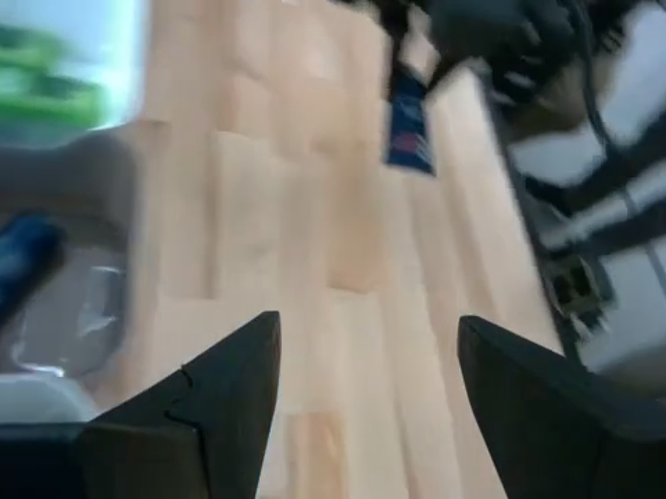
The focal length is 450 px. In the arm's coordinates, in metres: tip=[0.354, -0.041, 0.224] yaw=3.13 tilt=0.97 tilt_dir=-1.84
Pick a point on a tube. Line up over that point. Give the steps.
Tube: at (410, 124)
Going straight down, the gripper lands at: (226, 458)
Error right in the picture ≈ 0.099 m
Error up in the picture ≈ 0.238 m
Picture right, in the arm's axes = (cos(yaw), sin(yaw)) = (cos(3.13), sin(3.13)) = (-1.000, 0.012)
Picture up, in the arm's axes = (-sin(yaw), cos(yaw)) = (-0.012, -1.000)
Move = error right · picture right + error up · picture up = 0.099 · (-1.000, 0.012) + 0.238 · (-0.012, -1.000) = (-0.102, -0.237) m
New position = tip + move = (0.354, -0.041) + (-0.102, -0.237) = (0.252, -0.278) m
Length of the move = √((-0.102)² + (-0.237)²) = 0.258 m
Lined up before moving (within 0.02 m)? 0.258 ≥ 0.02, so no
